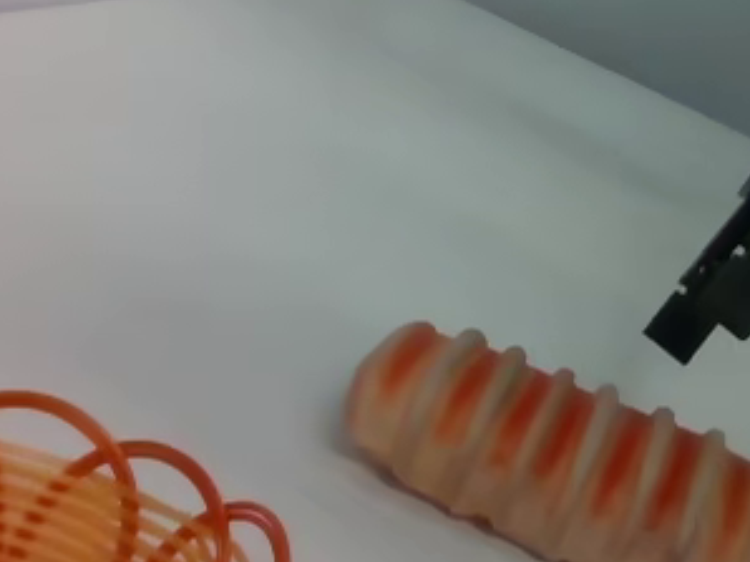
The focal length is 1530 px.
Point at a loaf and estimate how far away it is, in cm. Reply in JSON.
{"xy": [615, 492], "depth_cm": 40.7}
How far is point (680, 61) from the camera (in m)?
0.908
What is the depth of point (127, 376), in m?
0.430
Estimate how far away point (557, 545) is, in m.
0.412
